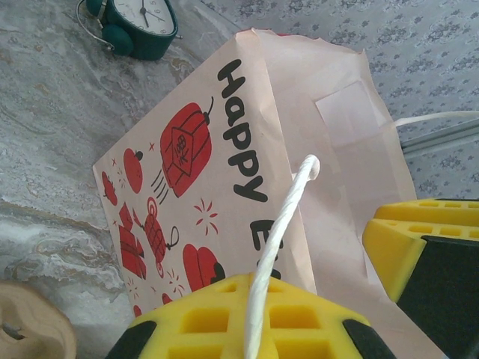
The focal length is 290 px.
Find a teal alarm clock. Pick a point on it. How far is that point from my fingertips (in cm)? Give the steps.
Where the fingertips would meet: at (247, 290), depth ≈ 9.3 cm
Teal alarm clock: at (138, 28), depth ≈ 33.7 cm
Ahead = object depth - fingertip depth = 33.7 - 9.3 = 24.4 cm
Right of the fingertips ≈ -12.2 cm
Down from the fingertips ≈ -21.1 cm
Straight-line distance = sqrt(ahead^2 + right^2 + down^2) = sqrt(24.4^2 + (-12.2)^2 + (-21.1)^2) = 34.5 cm
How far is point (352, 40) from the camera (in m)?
0.562
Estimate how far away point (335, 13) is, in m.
0.510
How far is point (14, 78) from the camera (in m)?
0.297
